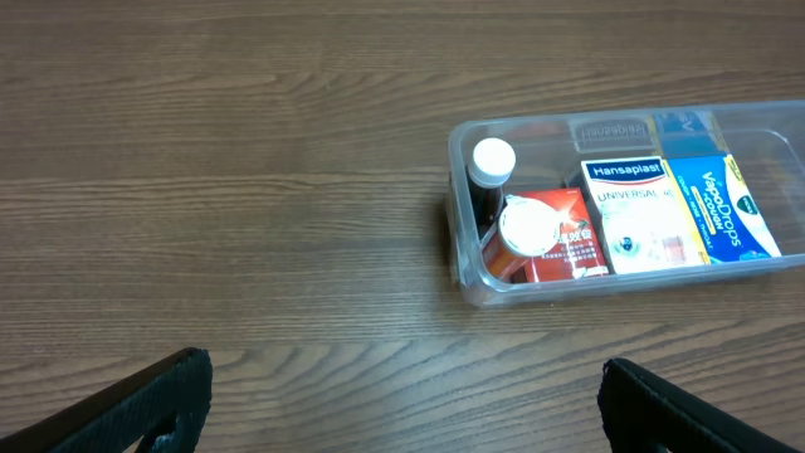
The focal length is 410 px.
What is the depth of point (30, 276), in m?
0.338
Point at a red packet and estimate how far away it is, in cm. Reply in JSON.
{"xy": [571, 262], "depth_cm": 33.4}
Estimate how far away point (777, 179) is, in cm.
42.3
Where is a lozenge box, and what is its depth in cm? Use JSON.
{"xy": [736, 234], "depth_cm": 35.5}
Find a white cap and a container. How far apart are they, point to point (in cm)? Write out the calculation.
White cap: at (491, 167), depth ≈ 27.4 cm
Container: at (756, 131), depth ≈ 36.1 cm
Difference across the image ≈ 26.1 cm
Depth difference = 36.1 - 27.4 = 8.7 cm
Total distance = sqrt(difference across the image^2 + depth difference^2) = sqrt(26.1^2 + 8.7^2) = 27.5 cm
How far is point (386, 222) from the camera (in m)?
0.376
